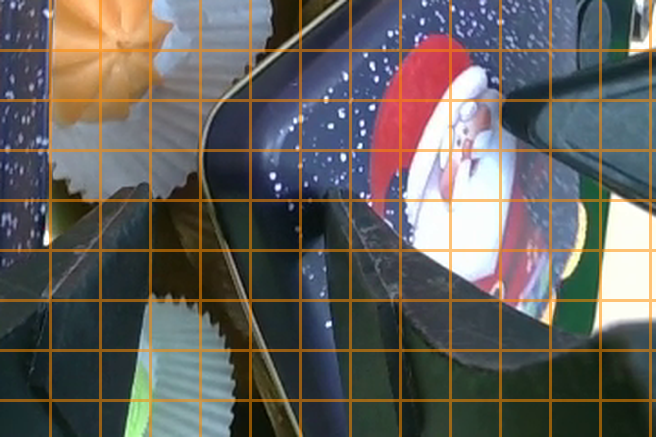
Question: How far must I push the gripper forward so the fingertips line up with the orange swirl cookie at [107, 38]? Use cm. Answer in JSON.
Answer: {"result_cm": 2.6}

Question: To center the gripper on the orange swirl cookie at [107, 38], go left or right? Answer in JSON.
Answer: {"result": "left"}

